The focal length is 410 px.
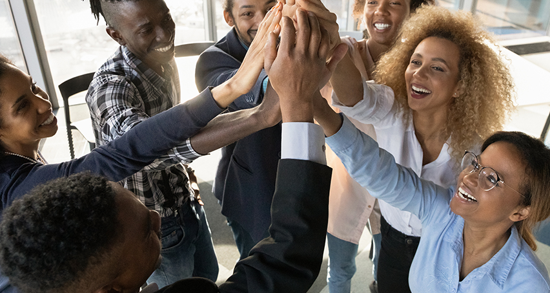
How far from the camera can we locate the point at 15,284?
83 centimetres

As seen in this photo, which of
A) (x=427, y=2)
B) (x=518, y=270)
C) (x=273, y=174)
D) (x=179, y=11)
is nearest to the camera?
(x=518, y=270)

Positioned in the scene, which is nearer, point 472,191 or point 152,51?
point 472,191

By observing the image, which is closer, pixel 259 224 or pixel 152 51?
pixel 152 51

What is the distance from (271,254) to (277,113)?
0.44 meters

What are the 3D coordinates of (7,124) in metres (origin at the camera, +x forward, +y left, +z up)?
(1.17, 0.73, 0.06)

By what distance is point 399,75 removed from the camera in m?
1.83

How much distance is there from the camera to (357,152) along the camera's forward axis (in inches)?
50.6

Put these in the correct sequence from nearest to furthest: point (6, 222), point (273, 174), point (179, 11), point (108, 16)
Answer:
point (6, 222), point (108, 16), point (273, 174), point (179, 11)

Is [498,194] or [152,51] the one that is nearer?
[498,194]

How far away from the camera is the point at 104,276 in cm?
83

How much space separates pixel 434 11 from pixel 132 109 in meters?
1.33

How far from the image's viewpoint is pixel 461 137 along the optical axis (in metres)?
1.61

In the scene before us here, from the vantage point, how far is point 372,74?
6.82 ft

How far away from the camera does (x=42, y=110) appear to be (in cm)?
126

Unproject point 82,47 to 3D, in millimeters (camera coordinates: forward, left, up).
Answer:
(4726, 2138, 1105)

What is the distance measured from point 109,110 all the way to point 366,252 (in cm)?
219

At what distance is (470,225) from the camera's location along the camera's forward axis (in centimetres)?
136

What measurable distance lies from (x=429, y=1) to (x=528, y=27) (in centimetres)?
624

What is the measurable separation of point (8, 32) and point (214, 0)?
2.33 meters

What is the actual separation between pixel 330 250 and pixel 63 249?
1.56 metres

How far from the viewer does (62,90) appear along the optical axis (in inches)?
124

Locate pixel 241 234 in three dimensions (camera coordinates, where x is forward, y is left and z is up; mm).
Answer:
(2244, 176, -470)
